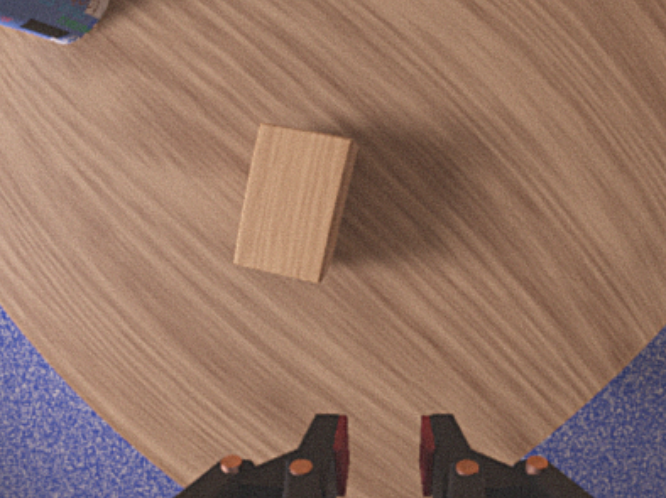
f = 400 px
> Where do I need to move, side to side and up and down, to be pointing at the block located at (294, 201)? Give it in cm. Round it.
left: 4cm / up: 6cm
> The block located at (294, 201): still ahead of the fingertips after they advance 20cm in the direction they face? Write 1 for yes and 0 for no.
0
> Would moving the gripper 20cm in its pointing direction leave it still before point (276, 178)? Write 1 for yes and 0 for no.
0
